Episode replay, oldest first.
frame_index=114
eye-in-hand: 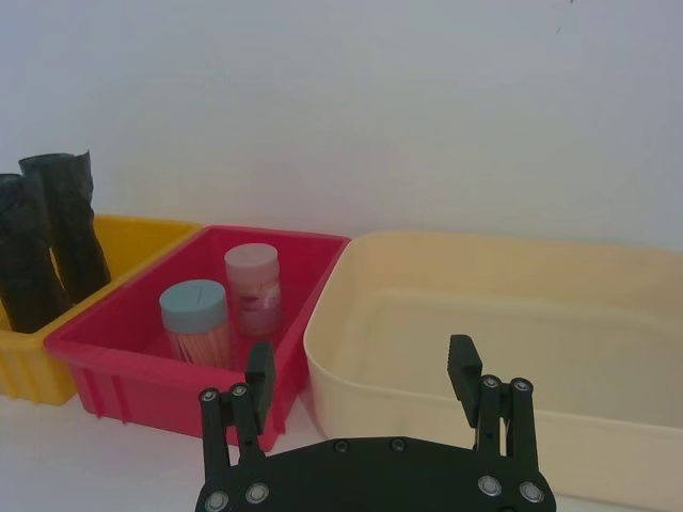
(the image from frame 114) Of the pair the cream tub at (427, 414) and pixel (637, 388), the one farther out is pixel (637, 388).
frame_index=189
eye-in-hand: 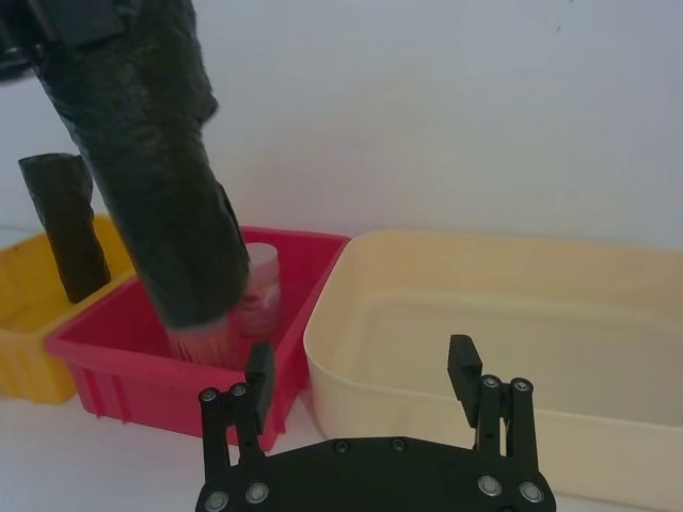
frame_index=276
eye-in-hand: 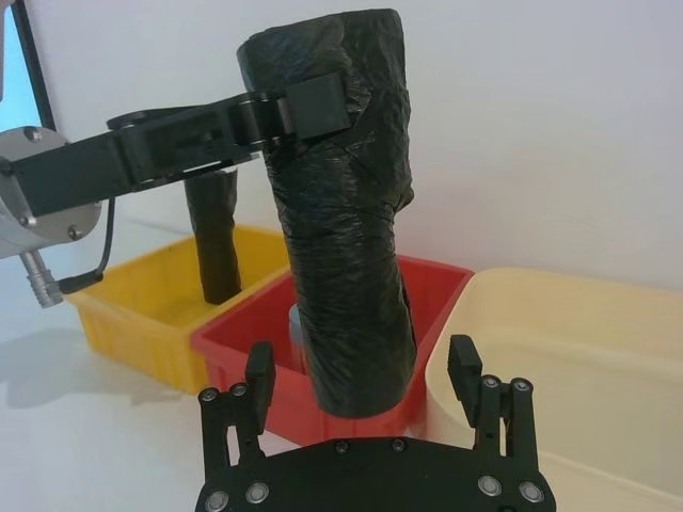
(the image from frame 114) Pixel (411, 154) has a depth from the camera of 44.4cm.
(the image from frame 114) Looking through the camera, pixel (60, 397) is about 32.7cm away.
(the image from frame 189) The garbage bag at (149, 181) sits 17.3cm from the camera.
